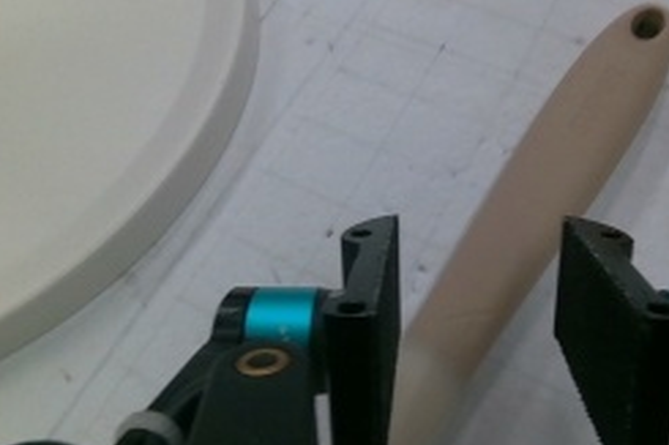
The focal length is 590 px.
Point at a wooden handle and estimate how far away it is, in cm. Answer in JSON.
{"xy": [585, 124], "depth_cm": 14.9}
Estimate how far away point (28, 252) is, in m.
0.137
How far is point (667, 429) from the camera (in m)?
0.074
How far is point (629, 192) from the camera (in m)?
0.153
